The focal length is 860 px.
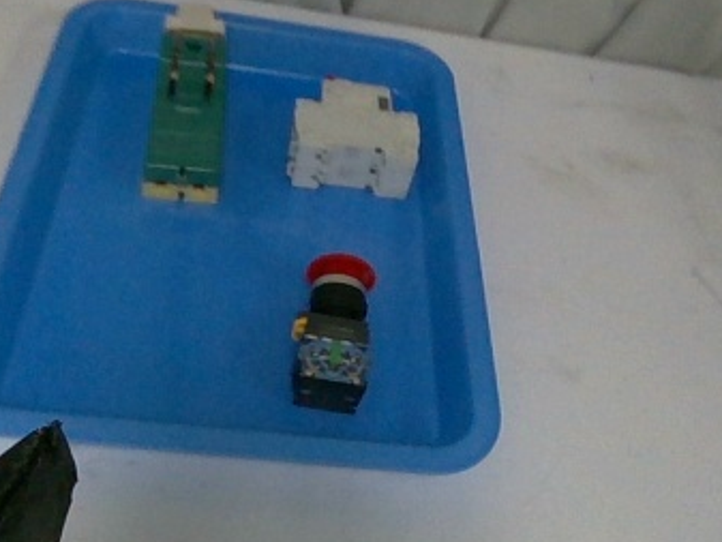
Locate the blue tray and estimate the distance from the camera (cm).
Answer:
(73,352), 41.7 cm

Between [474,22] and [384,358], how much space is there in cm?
31.2

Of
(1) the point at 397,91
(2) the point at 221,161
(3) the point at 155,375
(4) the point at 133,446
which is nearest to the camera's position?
(4) the point at 133,446

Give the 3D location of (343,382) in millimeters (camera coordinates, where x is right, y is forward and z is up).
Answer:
(-8, 404, -52)

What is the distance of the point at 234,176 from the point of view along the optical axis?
20.20 inches

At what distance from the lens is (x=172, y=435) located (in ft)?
1.213

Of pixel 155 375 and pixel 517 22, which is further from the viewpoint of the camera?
pixel 517 22

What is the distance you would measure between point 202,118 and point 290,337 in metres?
0.139

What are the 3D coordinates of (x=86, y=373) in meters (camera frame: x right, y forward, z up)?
(-0.134, 0.412, -0.050)

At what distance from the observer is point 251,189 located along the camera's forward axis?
51.0 centimetres

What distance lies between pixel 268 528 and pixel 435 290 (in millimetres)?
164

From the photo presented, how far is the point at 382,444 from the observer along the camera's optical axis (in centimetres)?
39.0

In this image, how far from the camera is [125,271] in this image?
455mm

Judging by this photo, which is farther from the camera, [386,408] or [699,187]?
[699,187]

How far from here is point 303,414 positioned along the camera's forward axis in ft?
1.387

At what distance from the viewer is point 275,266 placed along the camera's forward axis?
1.563ft

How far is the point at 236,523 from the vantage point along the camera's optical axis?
0.385 m

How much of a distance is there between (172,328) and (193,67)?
0.525ft
